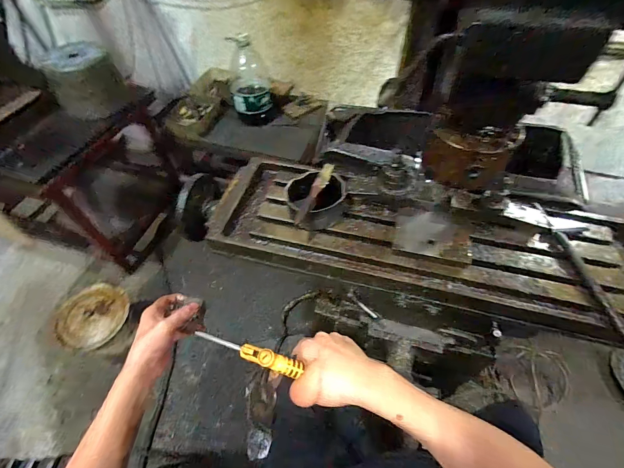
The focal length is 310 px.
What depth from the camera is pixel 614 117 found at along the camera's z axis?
151.2 cm

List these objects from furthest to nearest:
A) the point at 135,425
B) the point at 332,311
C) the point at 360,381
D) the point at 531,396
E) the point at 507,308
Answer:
1. the point at 531,396
2. the point at 332,311
3. the point at 507,308
4. the point at 135,425
5. the point at 360,381

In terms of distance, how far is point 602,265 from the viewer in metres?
0.520

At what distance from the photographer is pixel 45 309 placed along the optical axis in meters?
1.505

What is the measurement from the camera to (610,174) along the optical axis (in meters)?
1.683

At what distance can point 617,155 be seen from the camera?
5.209 ft

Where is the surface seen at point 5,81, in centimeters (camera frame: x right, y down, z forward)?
(-124.9, -62.3, 127.2)

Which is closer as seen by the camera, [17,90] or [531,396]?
[531,396]

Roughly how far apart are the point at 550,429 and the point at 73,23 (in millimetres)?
2843

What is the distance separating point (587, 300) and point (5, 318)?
82.02 inches

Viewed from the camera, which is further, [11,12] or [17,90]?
[11,12]

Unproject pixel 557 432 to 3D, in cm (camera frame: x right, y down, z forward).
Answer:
(91.0, 73.6, 115.7)

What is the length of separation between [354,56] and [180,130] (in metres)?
0.938

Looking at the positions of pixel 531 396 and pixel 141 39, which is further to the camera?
pixel 141 39

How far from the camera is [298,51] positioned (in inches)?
62.31

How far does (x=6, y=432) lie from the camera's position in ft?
3.795

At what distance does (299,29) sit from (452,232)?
4.582 feet

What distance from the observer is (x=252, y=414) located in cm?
102.6

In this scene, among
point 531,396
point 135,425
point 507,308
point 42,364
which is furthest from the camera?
point 42,364

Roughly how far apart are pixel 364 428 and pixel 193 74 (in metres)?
2.032

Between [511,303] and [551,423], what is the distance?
1048 mm

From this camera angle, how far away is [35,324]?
144.8 centimetres

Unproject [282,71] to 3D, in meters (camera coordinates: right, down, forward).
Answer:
(-0.154, -0.843, 1.623)
